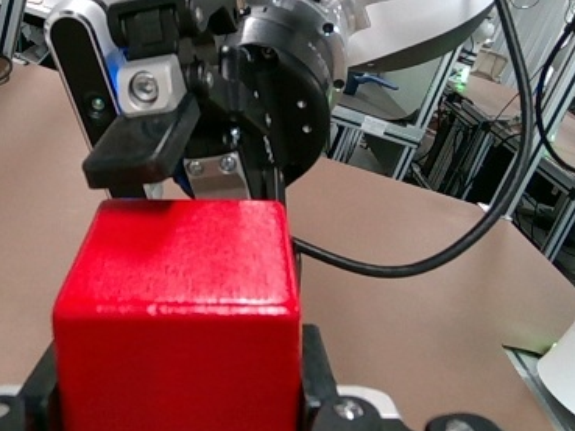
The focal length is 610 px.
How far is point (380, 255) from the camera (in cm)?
100.1
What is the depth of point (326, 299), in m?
0.81
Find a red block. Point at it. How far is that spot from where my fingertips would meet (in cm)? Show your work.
Where the fingertips would meet: pixel (188, 356), depth ~ 16.4 cm
Red block: pixel (178, 315), depth ~ 11.3 cm
Ahead = object depth - fingertip depth = 11.3 - 16.4 = -5.1 cm
Right of the fingertips ~ 0.1 cm
Down from the fingertips ~ -2.7 cm
Distance = sqrt(ahead**2 + right**2 + down**2) = sqrt((-5.1)**2 + 0.1**2 + (-2.7)**2) = 5.8 cm
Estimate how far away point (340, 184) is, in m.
1.29
